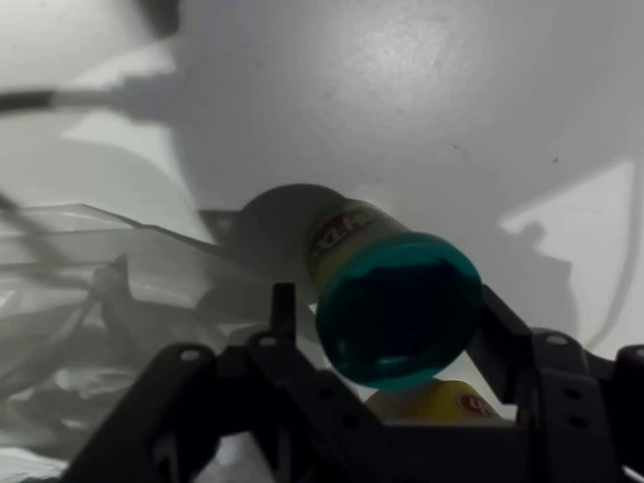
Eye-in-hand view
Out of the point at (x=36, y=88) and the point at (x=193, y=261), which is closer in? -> The point at (x=36, y=88).
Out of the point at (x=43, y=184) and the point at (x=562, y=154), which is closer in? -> The point at (x=43, y=184).
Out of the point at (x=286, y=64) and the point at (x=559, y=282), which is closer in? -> The point at (x=286, y=64).
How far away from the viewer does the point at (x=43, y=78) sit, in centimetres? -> ~14.3 cm.
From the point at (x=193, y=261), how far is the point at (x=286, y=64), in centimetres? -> ~7.3 cm.
